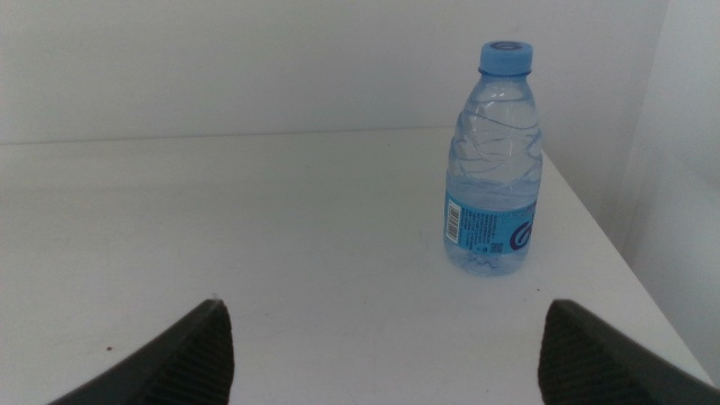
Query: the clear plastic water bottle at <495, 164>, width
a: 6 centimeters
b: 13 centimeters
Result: a
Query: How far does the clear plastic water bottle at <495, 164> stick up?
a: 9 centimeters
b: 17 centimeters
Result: b
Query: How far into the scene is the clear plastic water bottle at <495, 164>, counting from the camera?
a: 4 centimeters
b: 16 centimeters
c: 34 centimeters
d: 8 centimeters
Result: c
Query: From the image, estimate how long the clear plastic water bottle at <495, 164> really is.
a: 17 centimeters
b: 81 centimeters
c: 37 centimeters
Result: a
